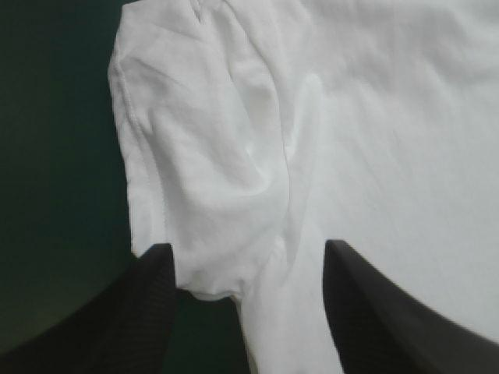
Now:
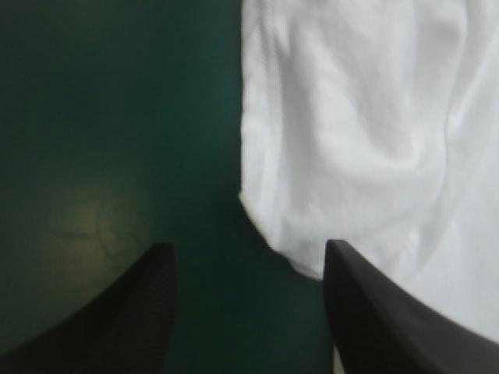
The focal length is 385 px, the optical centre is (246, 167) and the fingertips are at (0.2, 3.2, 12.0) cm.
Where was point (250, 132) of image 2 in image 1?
[135, 198]
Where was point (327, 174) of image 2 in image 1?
[199, 213]
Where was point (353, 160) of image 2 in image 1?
[216, 197]
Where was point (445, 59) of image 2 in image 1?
[268, 111]
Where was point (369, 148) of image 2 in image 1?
[226, 185]
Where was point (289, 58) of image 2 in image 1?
[153, 136]
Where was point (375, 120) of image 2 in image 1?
[225, 164]
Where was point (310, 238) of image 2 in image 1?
[198, 267]
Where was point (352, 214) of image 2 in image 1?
[226, 238]
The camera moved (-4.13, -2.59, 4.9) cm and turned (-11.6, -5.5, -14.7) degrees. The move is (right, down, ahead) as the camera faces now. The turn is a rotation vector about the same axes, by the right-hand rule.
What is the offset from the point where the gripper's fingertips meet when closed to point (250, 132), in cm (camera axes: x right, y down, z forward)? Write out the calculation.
In image 1: (135, 198)
Lens distortion: small
Corrected for the turn = (135, 198) rotated by (11.6, 5.5, 14.7) degrees = (179, 96)
Shift in x = 179 − 250 = -71 px
Pixels from centre = 179 − 246 = -67 px
Depth = (focal length × move right − pixels from centre × move ahead) / shift = (385 × (-4.13) − (-67) × 4.9) / (-71) = (-1590.05 − (-328.3)) / (-71) = -1261.75 / (-71) = 17.8 cm
Right of the camera = (x − centre x) × depth / focal length = (250 − 246) × 17.8 / 385 = 0.2 cm
Down from the camera = (y − centre y) × depth / focal length = (132 − 167) × 17.8 / 385 = -1.6 cm
From the fingertips = (right, down, depth) − fingertips = (0.2, -1.6, 17.8) − (0.2, 3.2, 12.0) = (0.0, -4.8, 5.8) cm
Would closing now pinch that exact spot? no
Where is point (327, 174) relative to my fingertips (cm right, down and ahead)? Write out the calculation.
In image 1: (199, 213)
Lens distortion: small
Corrected for the turn = (199, 213) rotated by (11.6, 5.5, 14.7) degrees = (236, 127)
Shift in x = 236 − 327 = -91 px
Pixels from centre = 236 − 246 = -10 px
Depth = (focal length × move right − pixels from centre × move ahead) / shift = (385 × (-4.13) − (-10) × 4.9) / (-91) = (-1590.05 − (-49)) / (-91) = -1541.05 / (-91) = 16.9 cm
Right of the camera = (x − centre x) × depth / focal length = (327 − 246) × 16.9 / 385 = 3.6 cm
Down from the camera = (y − centre y) × depth / focal length = (174 − 167) × 16.9 / 385 = 0.3 cm
From the fingertips = (right, down, depth) − fingertips = (3.6, 0.3, 16.9) − (0.2, 3.2, 12.0) = (3.4, -2.9, 4.9) cm
Would closing now pinch that exact spot? no
